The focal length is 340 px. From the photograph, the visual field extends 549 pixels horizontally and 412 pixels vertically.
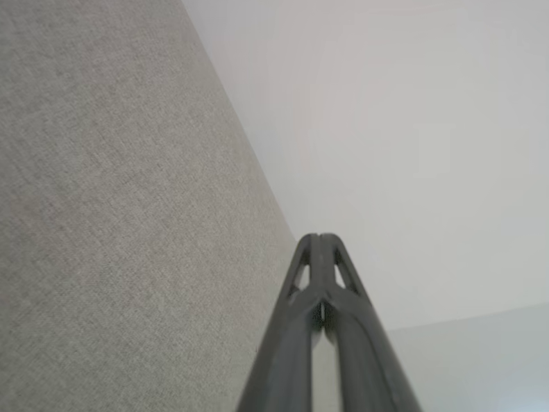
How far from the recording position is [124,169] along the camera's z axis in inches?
8.82

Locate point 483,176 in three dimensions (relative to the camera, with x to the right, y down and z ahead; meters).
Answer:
(0.379, -0.053, 0.576)

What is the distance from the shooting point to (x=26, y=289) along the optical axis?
0.161m

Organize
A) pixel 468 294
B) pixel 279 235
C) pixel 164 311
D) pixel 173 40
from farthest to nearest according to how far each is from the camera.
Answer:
1. pixel 468 294
2. pixel 279 235
3. pixel 173 40
4. pixel 164 311

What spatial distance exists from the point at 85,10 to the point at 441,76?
18.81 inches

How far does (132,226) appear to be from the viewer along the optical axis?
0.218 m

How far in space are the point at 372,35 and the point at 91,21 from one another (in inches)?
15.77

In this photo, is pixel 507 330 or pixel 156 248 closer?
pixel 156 248

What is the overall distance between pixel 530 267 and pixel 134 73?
79.8 cm

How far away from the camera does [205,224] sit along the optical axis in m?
0.281

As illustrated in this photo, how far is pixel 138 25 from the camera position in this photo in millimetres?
278

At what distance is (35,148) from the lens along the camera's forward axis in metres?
0.178

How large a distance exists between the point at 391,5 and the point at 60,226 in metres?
0.498

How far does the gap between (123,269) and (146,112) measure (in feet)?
0.378

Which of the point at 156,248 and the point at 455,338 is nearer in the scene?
the point at 156,248

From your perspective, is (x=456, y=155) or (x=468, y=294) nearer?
(x=456, y=155)

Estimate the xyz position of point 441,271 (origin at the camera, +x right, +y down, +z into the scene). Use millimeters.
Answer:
(365, 144, 718)

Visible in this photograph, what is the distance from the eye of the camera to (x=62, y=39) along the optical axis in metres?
0.207

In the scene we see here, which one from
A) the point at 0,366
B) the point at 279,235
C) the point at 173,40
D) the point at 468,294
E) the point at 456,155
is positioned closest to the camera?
the point at 0,366

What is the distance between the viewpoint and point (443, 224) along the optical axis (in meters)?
0.651

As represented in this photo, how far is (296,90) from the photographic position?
567 mm

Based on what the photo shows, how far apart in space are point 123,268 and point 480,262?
2.341 feet

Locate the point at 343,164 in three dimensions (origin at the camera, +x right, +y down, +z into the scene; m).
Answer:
(0.128, -0.078, 0.624)
